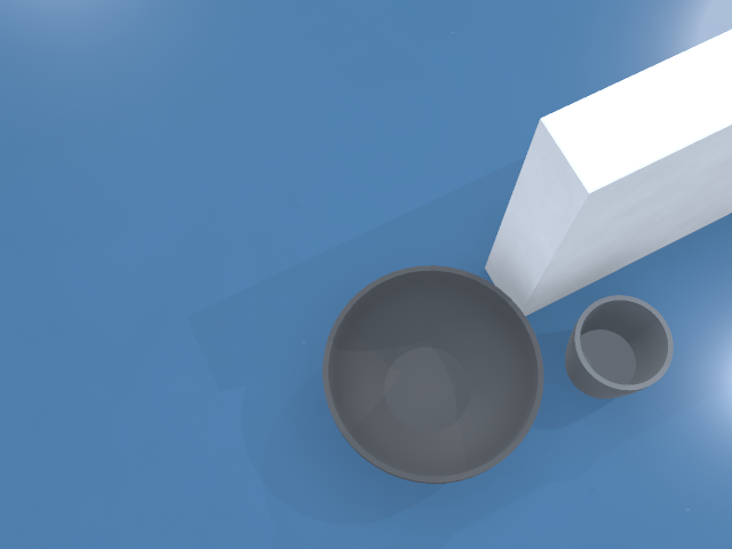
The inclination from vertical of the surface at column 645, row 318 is 3 degrees.
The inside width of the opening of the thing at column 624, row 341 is 0.040 meters.
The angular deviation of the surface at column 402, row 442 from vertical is 53 degrees.
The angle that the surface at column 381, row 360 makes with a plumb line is 56 degrees.
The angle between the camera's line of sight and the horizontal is 71 degrees.
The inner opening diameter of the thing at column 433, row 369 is 0.095 meters.
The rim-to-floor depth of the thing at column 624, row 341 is 0.038 meters.
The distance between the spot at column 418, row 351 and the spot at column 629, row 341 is 0.107 meters.
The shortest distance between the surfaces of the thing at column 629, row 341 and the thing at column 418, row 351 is 0.017 meters.
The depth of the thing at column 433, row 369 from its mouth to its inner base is 0.043 meters.
